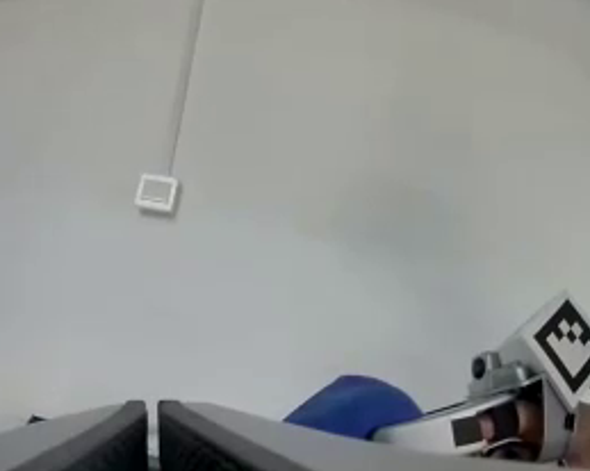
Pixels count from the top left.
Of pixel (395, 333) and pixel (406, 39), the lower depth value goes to pixel (395, 333).
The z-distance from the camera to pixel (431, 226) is 852 millimeters.
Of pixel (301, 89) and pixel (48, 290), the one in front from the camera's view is pixel (48, 290).
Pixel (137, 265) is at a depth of 706 millimeters.
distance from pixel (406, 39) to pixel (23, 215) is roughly 1149 millimeters
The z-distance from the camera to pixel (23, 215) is 671 millimeters.
